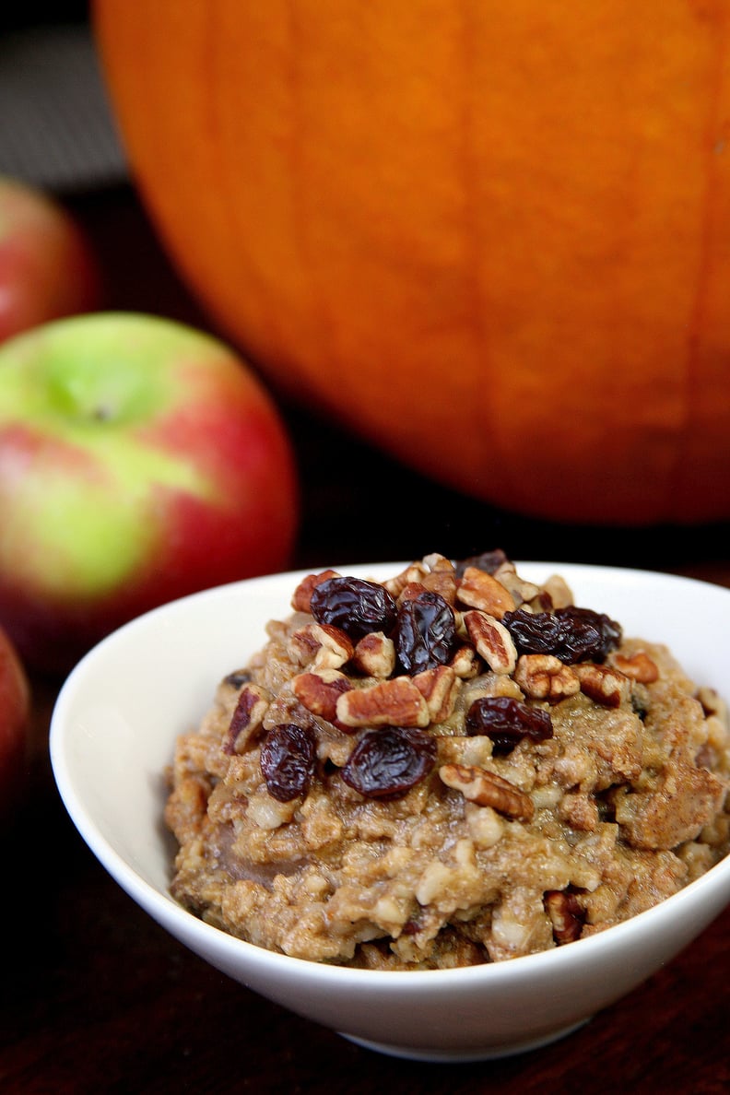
depth from camera for the raisin at column 564, row 633
A) 0.282 m B) 0.191 m
Answer:
A) 0.282 m
Nearer to camera: the point at column 608, row 10, or the point at column 335, row 889?
A) the point at column 608, row 10 B) the point at column 335, row 889
Answer:
B) the point at column 335, row 889
So how far away from us is the chopped pecan at column 488, row 790 in this picture?
A) 0.136 m B) 0.073 m C) 0.255 m D) 0.477 m
Answer:
C) 0.255 m
